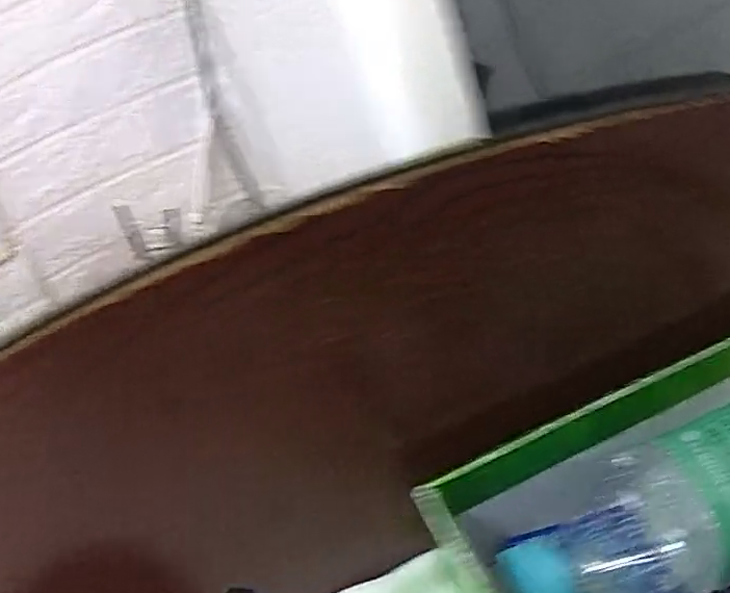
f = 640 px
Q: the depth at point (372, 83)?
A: 208 millimetres
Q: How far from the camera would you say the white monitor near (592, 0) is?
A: 220 millimetres
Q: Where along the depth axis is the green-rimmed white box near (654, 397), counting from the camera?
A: 235 millimetres
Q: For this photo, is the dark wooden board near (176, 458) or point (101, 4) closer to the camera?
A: the dark wooden board near (176, 458)
